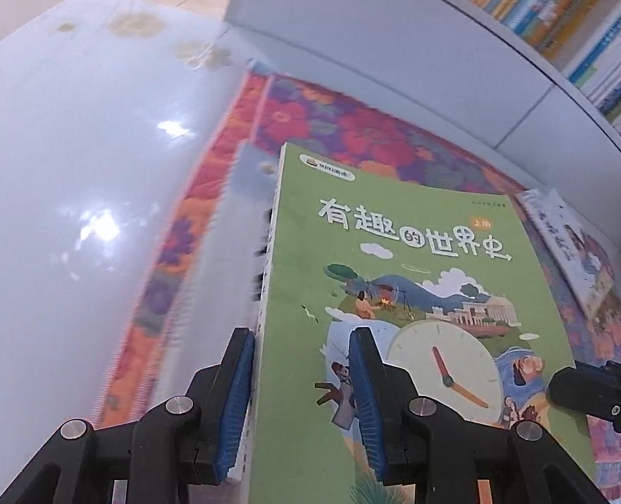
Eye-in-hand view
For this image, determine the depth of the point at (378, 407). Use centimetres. 8.0 centimetres
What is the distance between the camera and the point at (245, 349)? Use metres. 0.106 metres
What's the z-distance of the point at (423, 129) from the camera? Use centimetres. 48.0 centimetres
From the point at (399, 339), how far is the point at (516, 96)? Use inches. 20.5 inches
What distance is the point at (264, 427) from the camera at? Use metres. 0.109 metres
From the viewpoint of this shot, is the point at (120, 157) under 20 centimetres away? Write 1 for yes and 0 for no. 0
